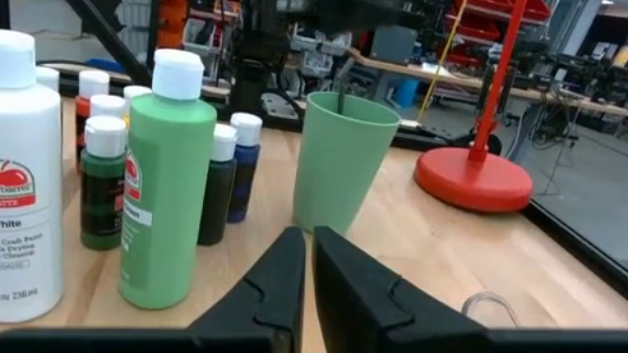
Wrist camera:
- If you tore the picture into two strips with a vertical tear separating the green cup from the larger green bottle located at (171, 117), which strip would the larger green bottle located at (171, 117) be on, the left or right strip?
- left
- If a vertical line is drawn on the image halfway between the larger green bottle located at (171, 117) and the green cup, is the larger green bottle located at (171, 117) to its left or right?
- left
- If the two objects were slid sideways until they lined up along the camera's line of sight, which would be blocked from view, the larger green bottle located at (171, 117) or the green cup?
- the green cup
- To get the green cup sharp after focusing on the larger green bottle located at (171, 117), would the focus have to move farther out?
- yes
